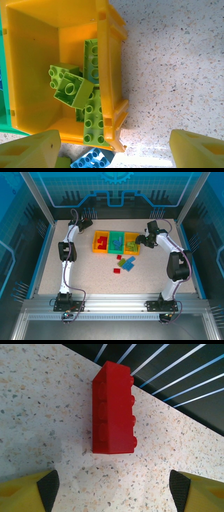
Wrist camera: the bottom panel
the red lego at (x=112, y=408) distance to camera: 9.3cm
claw alignment to the red lego at (x=112, y=408): 0.1cm left / 4.2cm up
